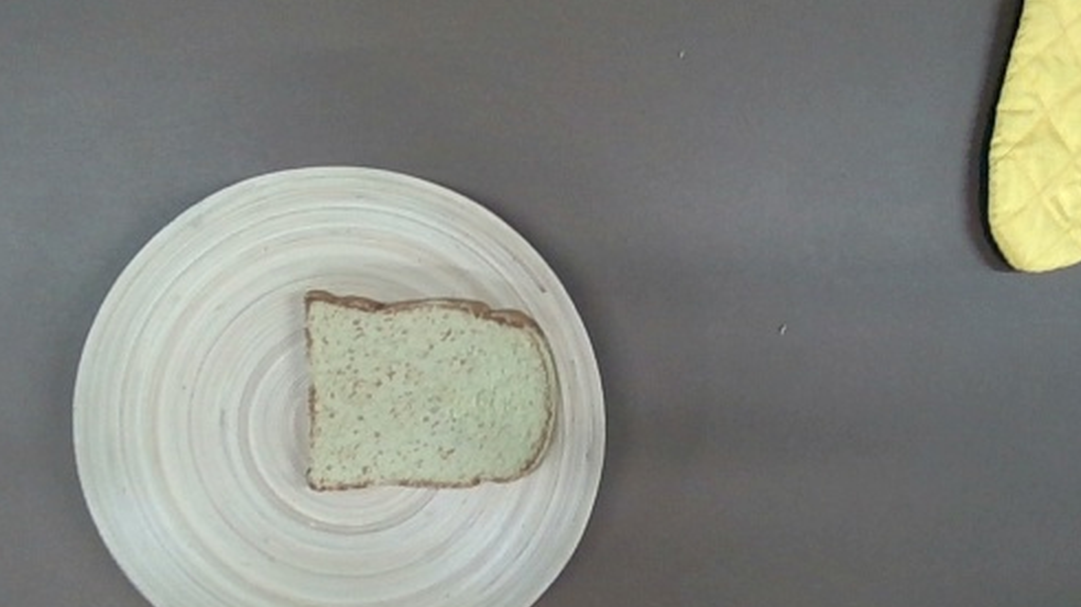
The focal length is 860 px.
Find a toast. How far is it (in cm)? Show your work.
Position in the image: (428, 392)
Endpoints: (310, 390), (559, 387)
Apparent size = √((559 - 310)² + (390 - 387)²) = 249 px
Physical size ≈ 14.4 cm
Distance from the camera = focal length · physical size / apparent size = 860 · 14.4 / 249 = 49.7 cm
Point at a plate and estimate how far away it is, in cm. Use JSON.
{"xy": [199, 432], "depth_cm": 50.2}
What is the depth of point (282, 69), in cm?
48.5
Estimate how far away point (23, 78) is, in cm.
46.9
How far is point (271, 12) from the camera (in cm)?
47.8
